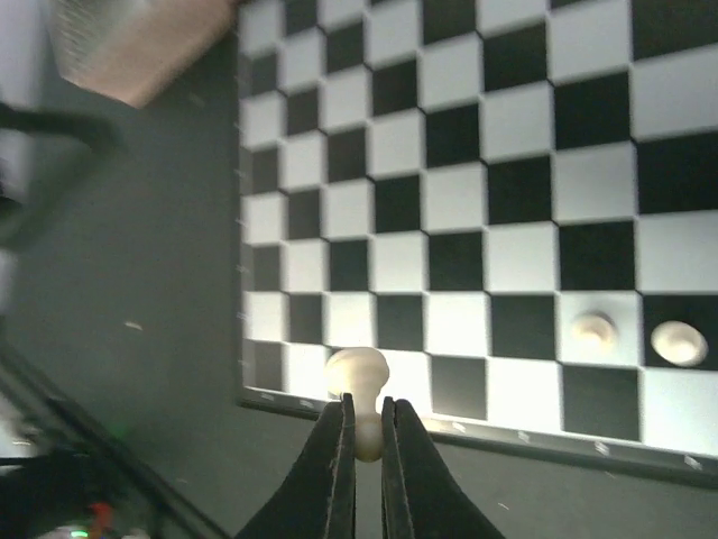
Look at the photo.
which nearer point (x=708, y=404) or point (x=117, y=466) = Point (x=708, y=404).
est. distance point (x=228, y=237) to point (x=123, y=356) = 16 cm.
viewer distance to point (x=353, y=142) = 25 cm.
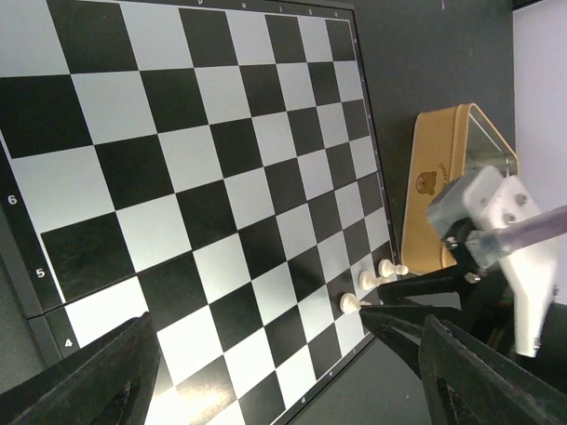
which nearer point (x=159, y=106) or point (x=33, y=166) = Point (x=33, y=166).
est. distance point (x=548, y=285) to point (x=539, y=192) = 64 cm.
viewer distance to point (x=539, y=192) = 69 cm.
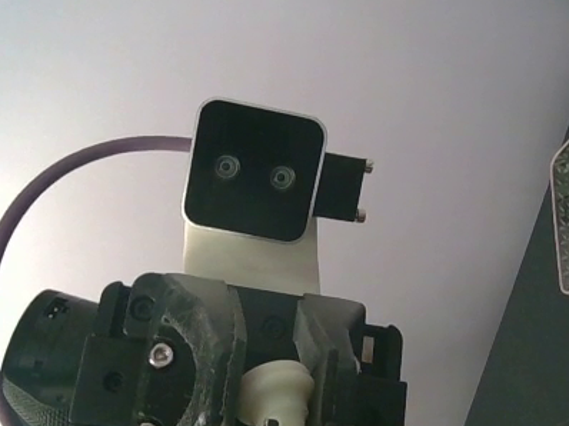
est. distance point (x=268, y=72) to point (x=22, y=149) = 32 cm.
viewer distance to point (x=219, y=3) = 71 cm.
